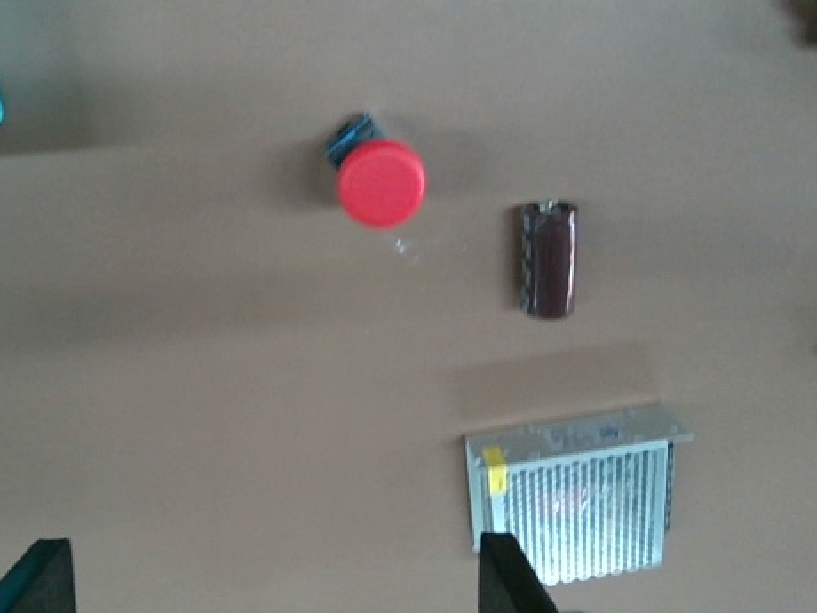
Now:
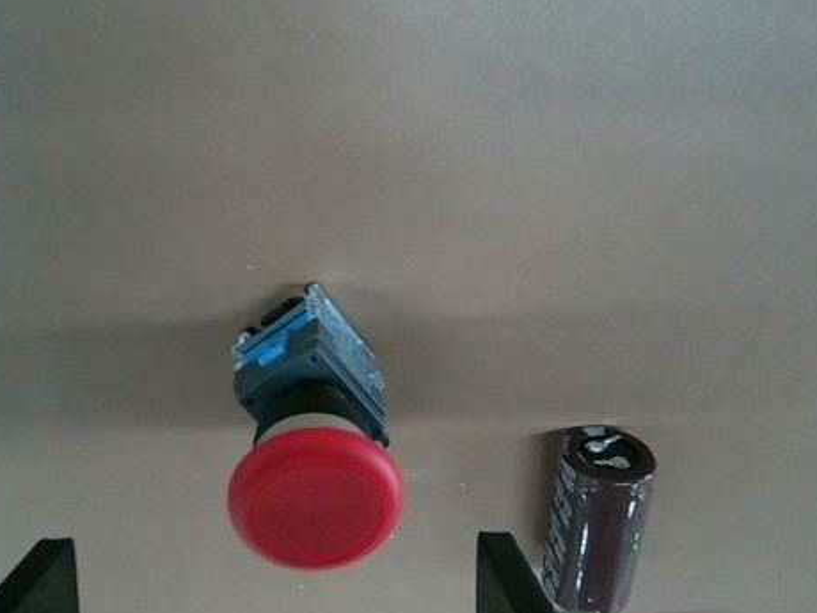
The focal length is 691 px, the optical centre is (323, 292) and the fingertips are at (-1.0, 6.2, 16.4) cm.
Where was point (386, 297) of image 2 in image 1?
[407, 118]
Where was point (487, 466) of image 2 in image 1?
[478, 233]
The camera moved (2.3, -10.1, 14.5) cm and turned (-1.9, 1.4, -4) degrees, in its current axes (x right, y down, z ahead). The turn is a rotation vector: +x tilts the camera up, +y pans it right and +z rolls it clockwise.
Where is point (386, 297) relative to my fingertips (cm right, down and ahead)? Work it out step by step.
Match in image 1: (407, 118)
Lens distortion: small
With the camera's turn undone = (407, 118) rotated by (1.9, -1.4, 4) degrees = (403, 100)
Shift in y = 100 - 297 = -197 px
Pixels from centre = 100 - 292 = -192 px
Depth = (focal length * move down - pixels from centre * move ahead) / shift = (691 * (-10.1) - (-192) * 14.5) / (-197) = (-6979.1 - (-2784)) / (-197) = -4195.1 / (-197) = 21.3 cm
Right of the camera = (x - centre x) * depth / focal length = (386 - 323) * 21.3 / 691 = 1.9 cm
Down from the camera = (y - centre y) * depth / focal length = (297 - 292) * 21.3 / 691 = 0.2 cm
Offset = (right, down, depth) - fingertips = (1.9, 0.2, 21.3) - (-1.0, 6.2, 16.4) = (2.9, -6.0, 4.9) cm
Between the fingers? no
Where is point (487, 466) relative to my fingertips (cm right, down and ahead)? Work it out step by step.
Match in image 1: (478, 233)
Lens distortion: small
With the camera's turn undone = (478, 233) rotated by (1.9, -1.4, 4) degrees = (465, 221)
Shift in y = 221 - 466 = -245 px
Pixels from centre = 221 - 292 = -71 px
Depth = (focal length * move down - pixels from centre * move ahead) / shift = (691 * (-10.1) - (-71) * 14.5) / (-245) = (-6979.1 - (-1029.5)) / (-245) = -5949.6 / (-245) = 24.3 cm
Right of the camera = (x - centre x) * depth / focal length = (487 - 323) * 24.3 / 691 = 5.8 cm
Down from the camera = (y - centre y) * depth / focal length = (466 - 292) * 24.3 / 691 = 6.1 cm
Offset = (right, down, depth) - fingertips = (5.8, 6.1, 24.3) - (-1.0, 6.2, 16.4) = (6.8, -0.1, 7.9) cm
Between the fingers? no
